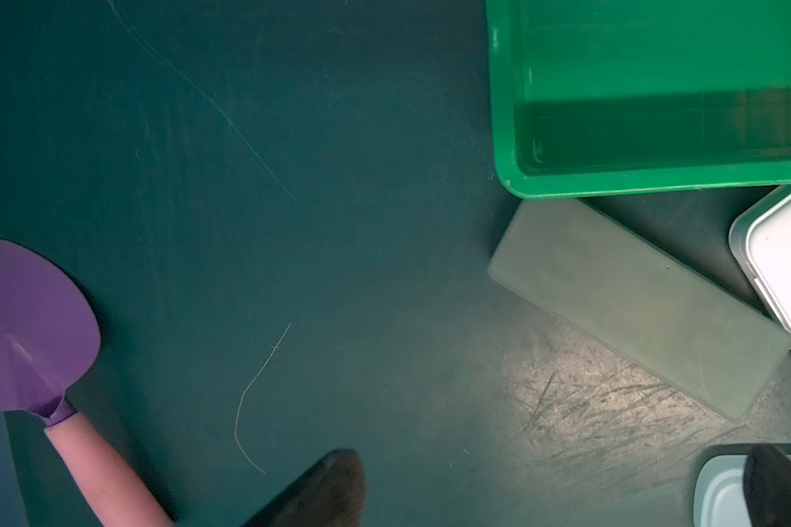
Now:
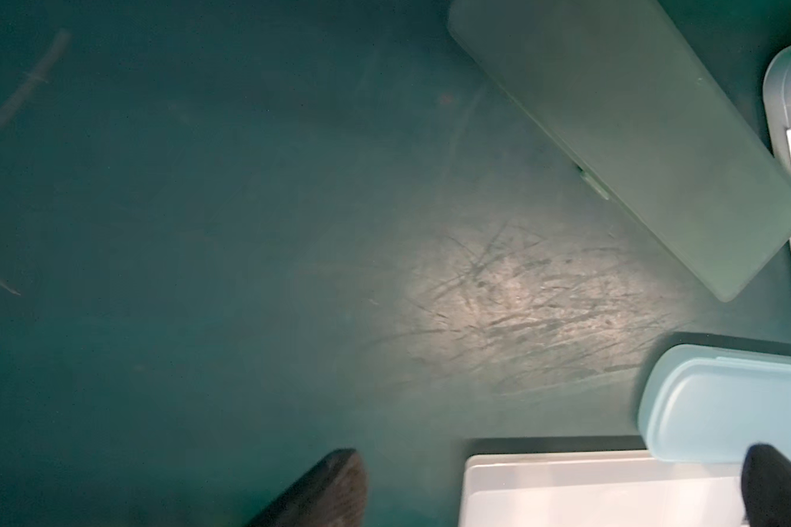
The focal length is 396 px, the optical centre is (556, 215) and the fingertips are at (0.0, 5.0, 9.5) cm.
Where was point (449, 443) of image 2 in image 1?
out of view
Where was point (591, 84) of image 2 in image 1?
[588, 286]
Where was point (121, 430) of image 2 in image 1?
out of view
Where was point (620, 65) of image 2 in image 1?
[605, 270]
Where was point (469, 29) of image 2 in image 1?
[503, 274]
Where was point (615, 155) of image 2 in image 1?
[616, 327]
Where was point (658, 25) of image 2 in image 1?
[626, 239]
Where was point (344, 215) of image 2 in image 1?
[440, 393]
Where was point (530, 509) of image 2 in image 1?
out of view
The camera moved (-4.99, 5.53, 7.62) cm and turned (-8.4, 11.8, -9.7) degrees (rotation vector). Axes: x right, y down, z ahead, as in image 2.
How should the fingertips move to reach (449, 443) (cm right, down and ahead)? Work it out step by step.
Same point in image 1: out of view, so can't triangulate
Estimated depth ≈ 23.5 cm
Right of the camera ≈ -6.3 cm
Down from the camera ≈ 12.6 cm
From the fingertips = (right, down, depth) − fingertips = (-6.3, 12.6, 23.5) − (0.0, 5.0, 9.5) = (-6.3, 7.6, 14.0) cm
Would closing now pinch that exact spot? no
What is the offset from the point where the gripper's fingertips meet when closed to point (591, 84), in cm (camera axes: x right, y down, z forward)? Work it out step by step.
Same point in image 1: (588, 286)
Lens distortion: small, but non-square pixels can throw off triangulation
Estimated depth ≈ 16.8 cm
Right of the camera ≈ 1.5 cm
Down from the camera ≈ -5.2 cm
From the fingertips = (right, down, depth) − fingertips = (1.5, -5.2, 16.8) − (0.0, 5.0, 9.5) = (1.5, -10.2, 7.3) cm
Would closing now pinch that exact spot? no
